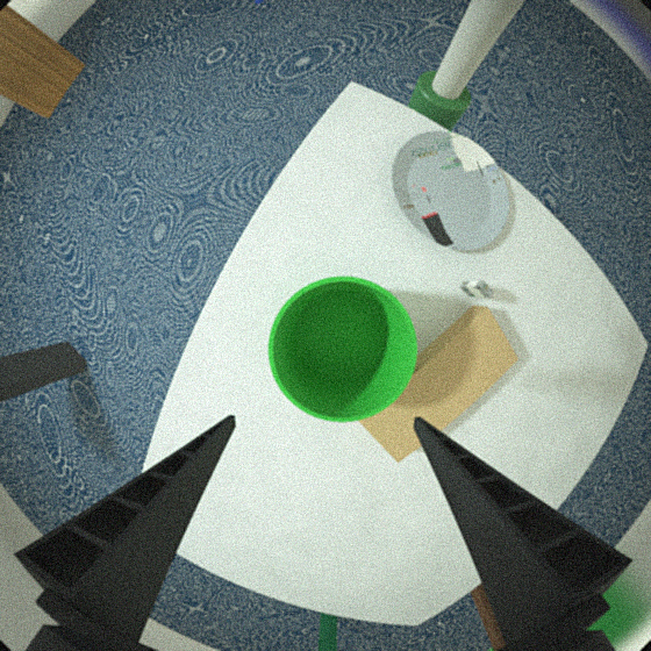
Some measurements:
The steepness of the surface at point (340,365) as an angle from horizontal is 0 deg.
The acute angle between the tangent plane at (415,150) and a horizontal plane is 29 deg.
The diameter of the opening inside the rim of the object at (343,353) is 12.7cm.
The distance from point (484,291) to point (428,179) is 17.1cm.
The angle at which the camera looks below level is 83 deg.
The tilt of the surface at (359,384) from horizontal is 86 deg.
